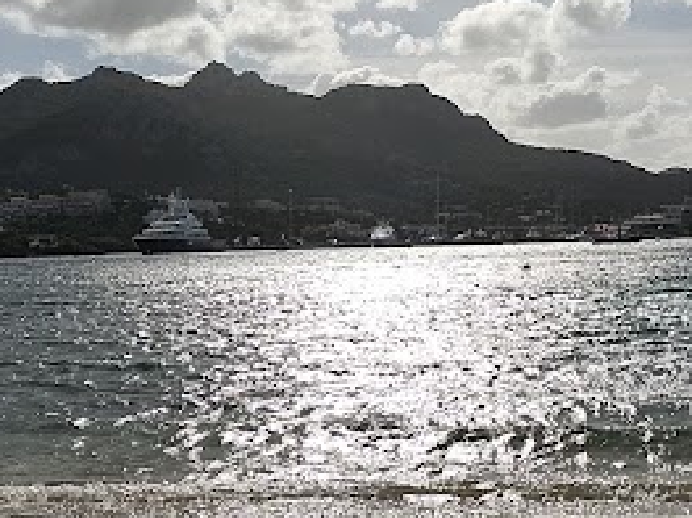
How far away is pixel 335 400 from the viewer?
79.7 feet

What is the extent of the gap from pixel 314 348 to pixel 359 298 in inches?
1465

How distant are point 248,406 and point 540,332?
73.0ft

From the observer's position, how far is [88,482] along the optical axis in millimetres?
15402

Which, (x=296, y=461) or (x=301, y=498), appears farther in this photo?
(x=296, y=461)

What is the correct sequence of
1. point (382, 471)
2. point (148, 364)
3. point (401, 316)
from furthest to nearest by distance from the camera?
point (401, 316) > point (148, 364) > point (382, 471)

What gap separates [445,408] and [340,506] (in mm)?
9542

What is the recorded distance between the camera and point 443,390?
26114mm

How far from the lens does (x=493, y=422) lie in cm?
2088

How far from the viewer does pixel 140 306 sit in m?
68.1

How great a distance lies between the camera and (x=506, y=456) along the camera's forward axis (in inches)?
687

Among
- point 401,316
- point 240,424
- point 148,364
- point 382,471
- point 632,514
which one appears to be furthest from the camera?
point 401,316

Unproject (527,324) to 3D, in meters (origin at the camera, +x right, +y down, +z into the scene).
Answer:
(7.50, 2.77, 48.42)

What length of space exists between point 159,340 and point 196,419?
2124 centimetres

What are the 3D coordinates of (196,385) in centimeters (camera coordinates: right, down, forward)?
(-366, 309, 2761)

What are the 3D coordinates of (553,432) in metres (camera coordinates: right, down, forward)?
(3.46, 2.92, 19.41)

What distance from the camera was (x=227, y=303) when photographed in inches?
2762

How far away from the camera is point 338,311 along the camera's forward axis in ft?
204

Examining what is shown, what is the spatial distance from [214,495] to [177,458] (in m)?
3.14

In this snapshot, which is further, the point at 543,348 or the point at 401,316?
the point at 401,316

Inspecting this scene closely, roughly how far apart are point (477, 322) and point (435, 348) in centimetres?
1308

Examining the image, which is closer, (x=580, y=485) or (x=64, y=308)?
(x=580, y=485)

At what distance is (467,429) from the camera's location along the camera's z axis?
64.7 feet
